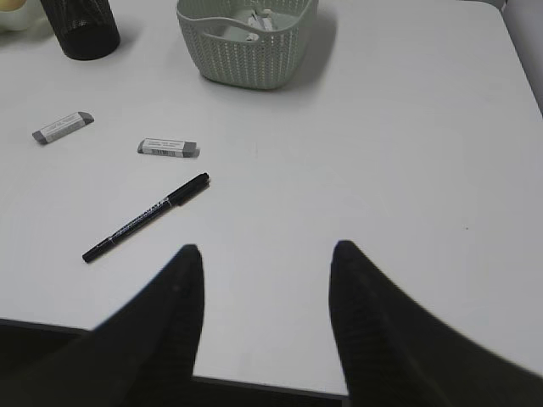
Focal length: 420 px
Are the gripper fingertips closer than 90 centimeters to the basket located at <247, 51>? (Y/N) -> Y
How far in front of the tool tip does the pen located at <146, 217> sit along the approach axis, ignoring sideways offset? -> 9.8 inches
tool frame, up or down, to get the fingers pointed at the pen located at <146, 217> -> down
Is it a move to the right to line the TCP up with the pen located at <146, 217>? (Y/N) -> N
